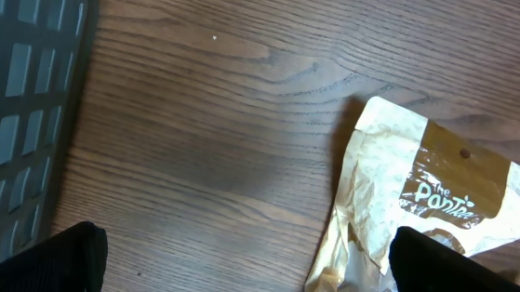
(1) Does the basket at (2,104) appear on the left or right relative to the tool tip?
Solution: Left.
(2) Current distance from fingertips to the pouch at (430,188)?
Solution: About 162 mm.
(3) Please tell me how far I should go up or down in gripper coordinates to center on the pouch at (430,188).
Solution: 48 mm down.
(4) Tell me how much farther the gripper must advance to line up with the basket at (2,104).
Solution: About 71 mm.
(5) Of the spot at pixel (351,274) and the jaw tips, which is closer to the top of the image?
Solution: The jaw tips.
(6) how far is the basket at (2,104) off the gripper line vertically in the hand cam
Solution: 18 mm up.
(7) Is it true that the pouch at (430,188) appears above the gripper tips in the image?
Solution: Yes.
